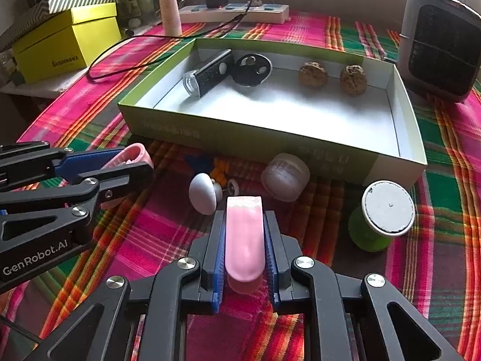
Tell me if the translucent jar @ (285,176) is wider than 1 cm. Yep.
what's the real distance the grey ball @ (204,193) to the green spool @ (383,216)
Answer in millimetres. Somewhere around 100 mm.
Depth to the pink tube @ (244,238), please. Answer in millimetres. It's about 100 mm away.
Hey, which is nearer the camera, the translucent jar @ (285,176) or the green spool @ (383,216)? The green spool is closer to the camera.
